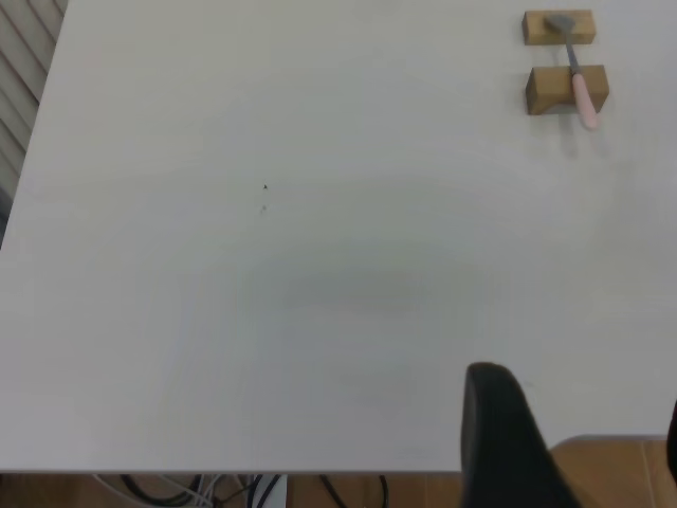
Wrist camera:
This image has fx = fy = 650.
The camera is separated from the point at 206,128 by 58.8 cm.
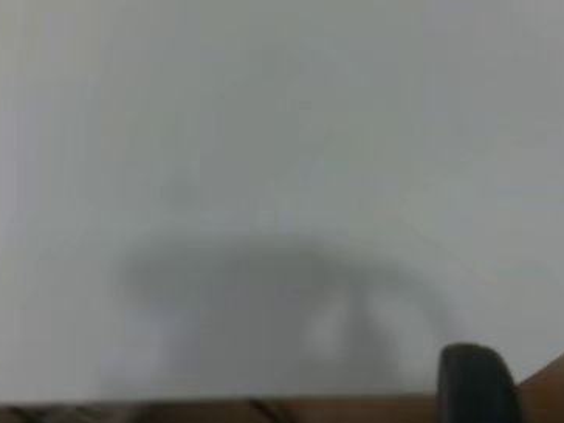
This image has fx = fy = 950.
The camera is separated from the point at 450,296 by 45.9 cm.
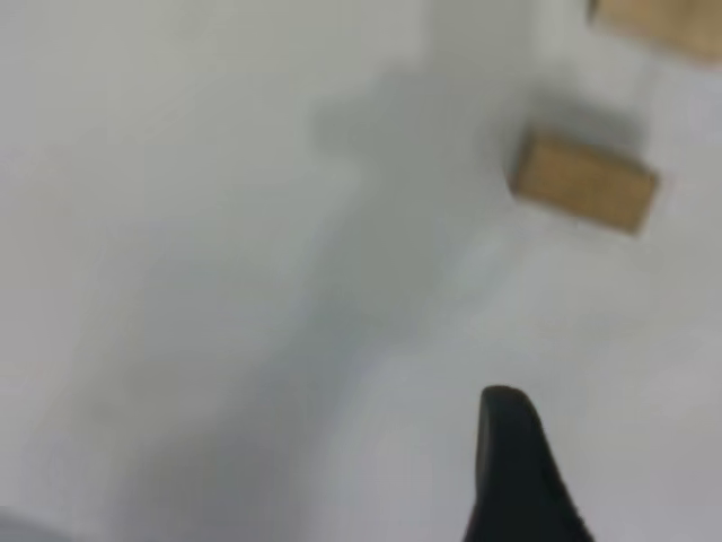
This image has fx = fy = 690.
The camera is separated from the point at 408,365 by 40.0 cm.
